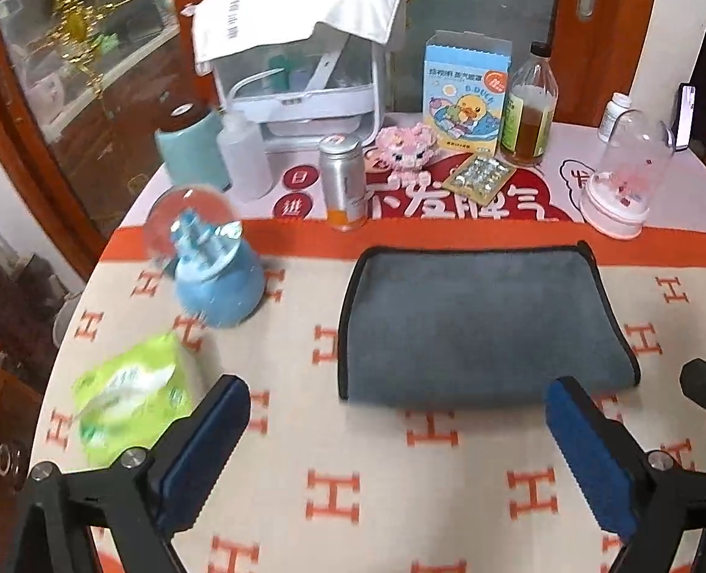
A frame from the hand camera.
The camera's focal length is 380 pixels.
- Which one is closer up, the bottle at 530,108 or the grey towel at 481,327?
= grey towel
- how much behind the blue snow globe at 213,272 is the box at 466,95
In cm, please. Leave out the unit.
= 12.9
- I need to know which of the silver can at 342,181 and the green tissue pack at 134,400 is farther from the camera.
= silver can
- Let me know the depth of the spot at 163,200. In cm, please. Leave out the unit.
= 31.1
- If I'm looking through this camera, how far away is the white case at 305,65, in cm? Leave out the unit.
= 48.0
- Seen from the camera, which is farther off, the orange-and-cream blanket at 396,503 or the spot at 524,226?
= spot at 524,226
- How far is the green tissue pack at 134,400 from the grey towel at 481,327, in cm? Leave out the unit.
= 33.7
